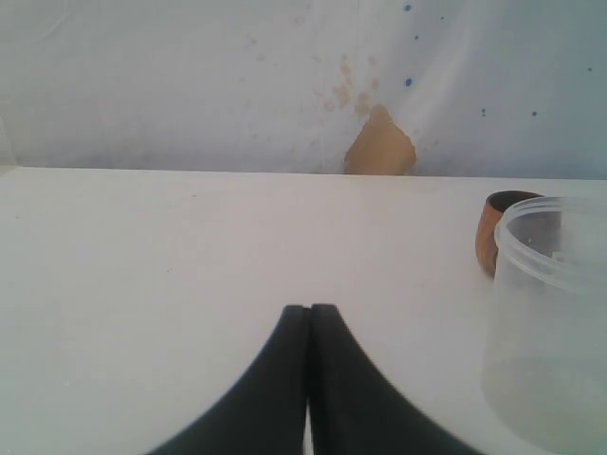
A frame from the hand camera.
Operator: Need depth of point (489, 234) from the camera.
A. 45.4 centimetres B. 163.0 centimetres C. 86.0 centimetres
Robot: A.
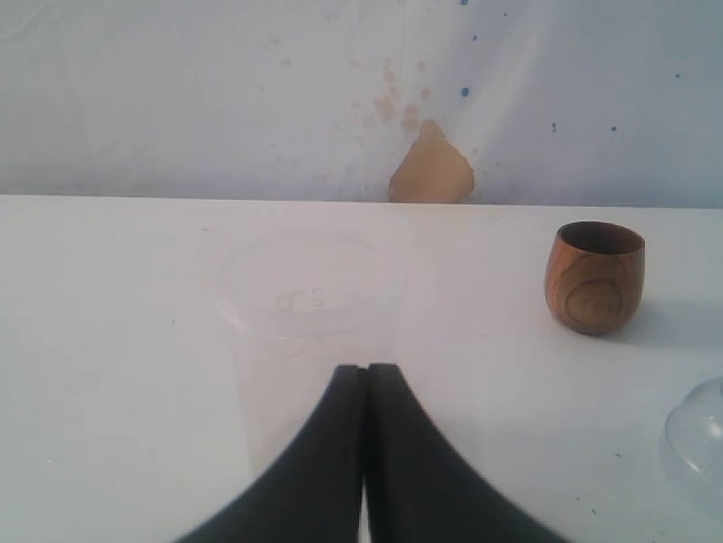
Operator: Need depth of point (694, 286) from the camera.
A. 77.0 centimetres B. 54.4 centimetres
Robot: B.
